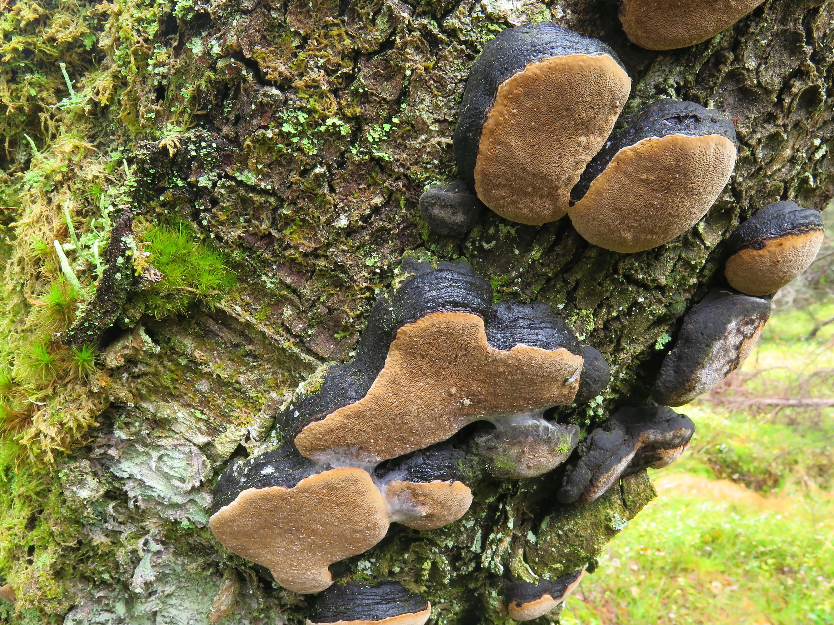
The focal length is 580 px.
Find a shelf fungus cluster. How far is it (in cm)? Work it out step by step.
Pixel: (575, 149)
Endpoints: (458, 119), (728, 179)
Size in pixels = sqrt((728 - 458)^2 + (179 - 119)^2) = 277 px
Physical size ≈ 11.0 cm
Depth = focal length * physical size / size in pixels = 580 * 11.0 / 277 = 23.0 cm
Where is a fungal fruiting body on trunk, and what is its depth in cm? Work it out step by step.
Pixel: (403, 424)
Endpoints: (233, 551), (550, 311)
Size in pixels = sqrt((550 - 233)^2 + (551 - 311)^2) = 398 px
Physical size ≈ 17.3 cm
Depth = focal length * physical size / size in pixels = 580 * 17.3 / 398 = 25.2 cm
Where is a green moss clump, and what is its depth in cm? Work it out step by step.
Pixel: (184, 271)
Endpoints: (161, 225), (201, 303)
Size in pixels = sqrt((201 - 161)^2 + (303 - 225)^2) = 88 px
Physical size ≈ 4.1 cm
Depth = focal length * physical size / size in pixels = 580 * 4.1 / 88 = 27.0 cm
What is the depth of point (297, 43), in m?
0.25
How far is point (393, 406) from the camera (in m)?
0.24
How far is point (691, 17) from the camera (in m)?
0.23
